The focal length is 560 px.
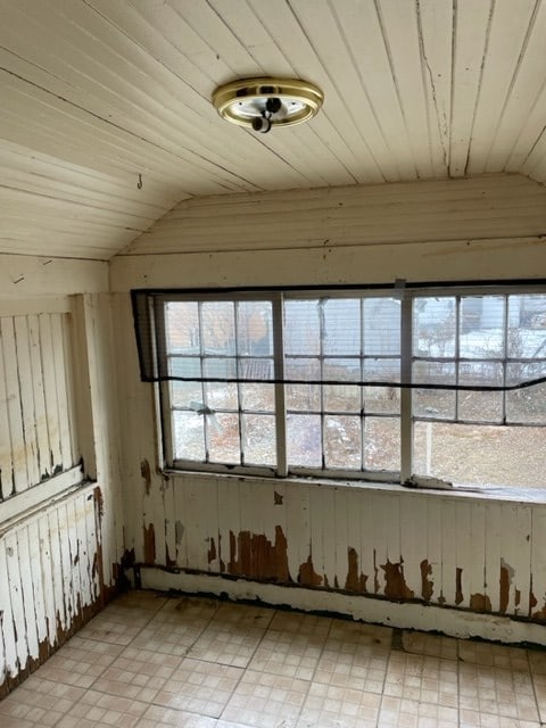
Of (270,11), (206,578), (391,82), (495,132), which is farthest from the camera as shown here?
(206,578)

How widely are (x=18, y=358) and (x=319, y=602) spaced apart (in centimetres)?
211

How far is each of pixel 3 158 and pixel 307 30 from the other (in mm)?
1180

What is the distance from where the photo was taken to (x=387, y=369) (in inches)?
115

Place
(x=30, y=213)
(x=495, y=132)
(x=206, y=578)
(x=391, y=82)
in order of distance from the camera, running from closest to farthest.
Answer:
(x=391, y=82) → (x=495, y=132) → (x=30, y=213) → (x=206, y=578)

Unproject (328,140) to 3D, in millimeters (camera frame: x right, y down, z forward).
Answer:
(196, -794, 1985)

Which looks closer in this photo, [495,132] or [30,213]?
[495,132]

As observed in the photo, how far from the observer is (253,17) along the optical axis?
3.52 feet

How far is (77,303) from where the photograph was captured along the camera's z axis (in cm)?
313

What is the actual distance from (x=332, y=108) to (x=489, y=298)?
1.45 m

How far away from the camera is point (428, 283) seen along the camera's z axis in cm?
278

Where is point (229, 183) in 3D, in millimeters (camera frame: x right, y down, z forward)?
(-212, -871, 2699)

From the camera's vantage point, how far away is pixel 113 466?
11.2 feet

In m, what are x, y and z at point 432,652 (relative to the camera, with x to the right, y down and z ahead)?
(0.82, 1.47, 2.86)

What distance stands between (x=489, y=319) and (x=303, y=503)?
4.63 ft

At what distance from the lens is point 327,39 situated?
117cm

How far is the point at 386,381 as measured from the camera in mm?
2941

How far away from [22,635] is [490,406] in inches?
102

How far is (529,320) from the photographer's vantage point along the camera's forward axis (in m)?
2.67

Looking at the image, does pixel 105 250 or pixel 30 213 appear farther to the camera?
pixel 105 250

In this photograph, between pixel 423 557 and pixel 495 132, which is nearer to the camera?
pixel 495 132

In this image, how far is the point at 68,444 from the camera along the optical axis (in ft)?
10.4

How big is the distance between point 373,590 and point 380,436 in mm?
873
